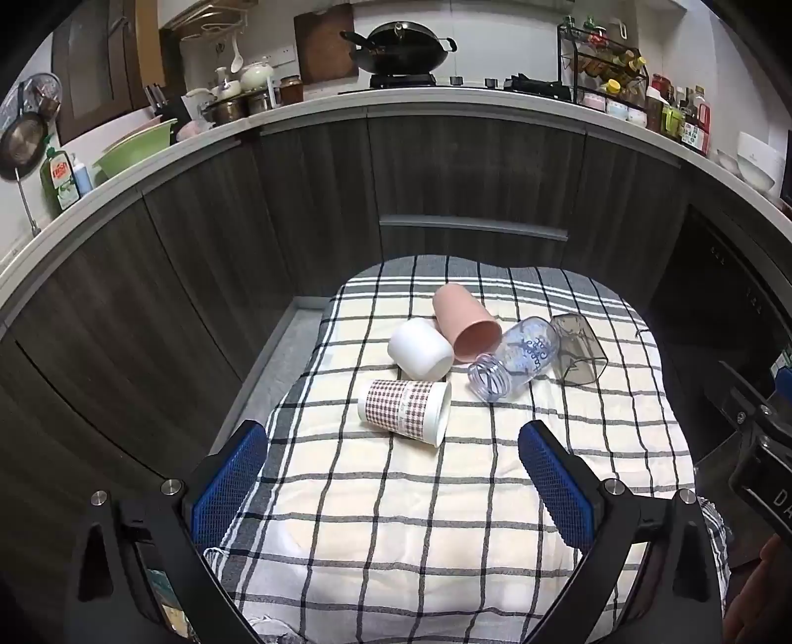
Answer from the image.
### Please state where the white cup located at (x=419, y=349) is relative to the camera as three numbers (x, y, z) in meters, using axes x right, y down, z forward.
[0.033, 0.016, 0.360]

